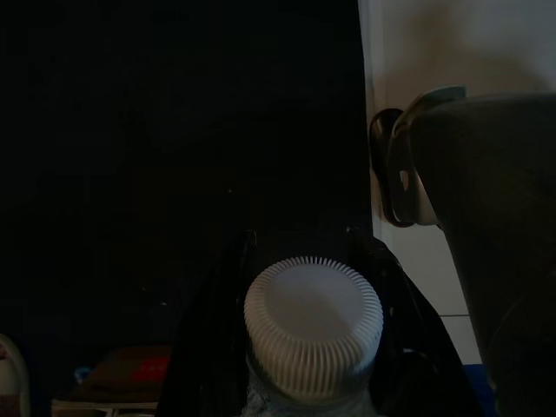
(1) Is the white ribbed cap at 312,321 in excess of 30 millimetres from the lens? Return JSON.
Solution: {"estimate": true}
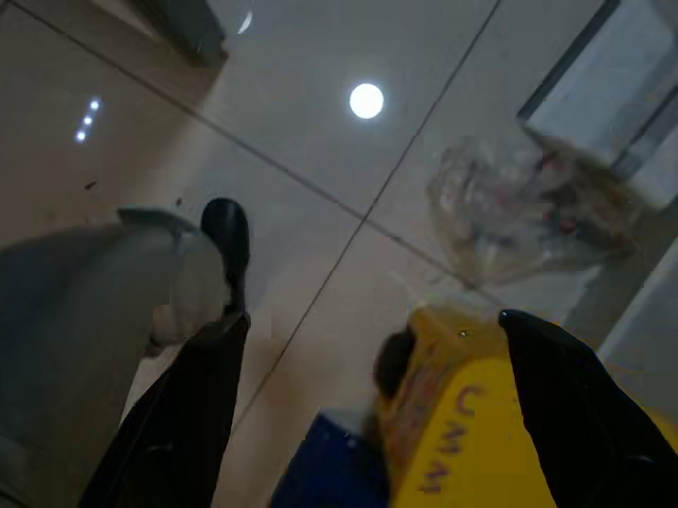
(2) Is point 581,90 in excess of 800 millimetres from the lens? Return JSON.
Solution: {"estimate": false}
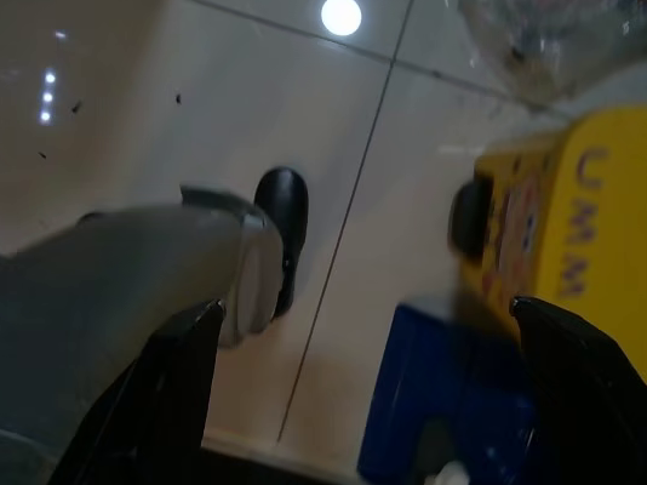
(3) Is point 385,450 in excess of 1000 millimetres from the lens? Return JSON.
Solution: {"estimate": false}
